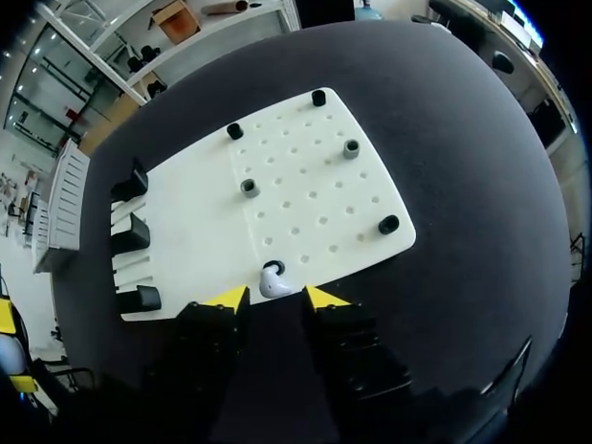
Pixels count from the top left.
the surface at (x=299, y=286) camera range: 132 millimeters
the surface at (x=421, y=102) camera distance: 152 millimeters
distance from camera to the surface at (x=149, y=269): 153 millimeters
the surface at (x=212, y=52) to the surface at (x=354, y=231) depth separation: 983 millimeters
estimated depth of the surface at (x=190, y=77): 224 millimeters
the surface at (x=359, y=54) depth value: 180 millimeters
